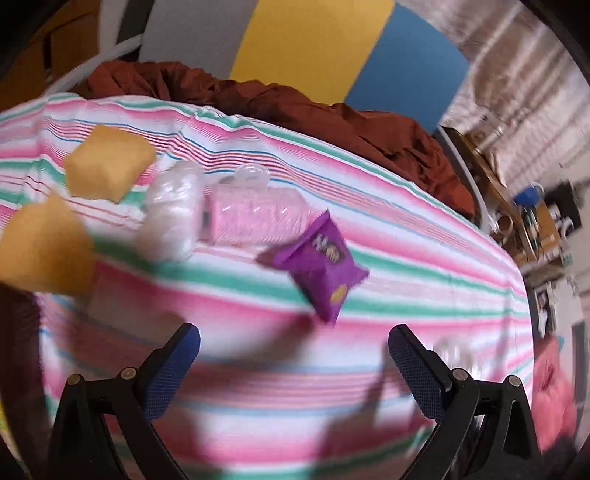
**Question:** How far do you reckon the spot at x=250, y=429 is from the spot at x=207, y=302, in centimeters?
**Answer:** 8.7cm

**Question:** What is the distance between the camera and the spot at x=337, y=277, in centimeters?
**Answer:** 14.2cm

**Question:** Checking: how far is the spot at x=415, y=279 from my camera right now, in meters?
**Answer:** 0.216m

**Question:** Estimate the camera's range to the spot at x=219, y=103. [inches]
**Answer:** 8.8in

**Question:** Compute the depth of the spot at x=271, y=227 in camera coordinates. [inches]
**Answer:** 5.8in

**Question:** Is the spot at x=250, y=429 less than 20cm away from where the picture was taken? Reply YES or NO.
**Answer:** YES

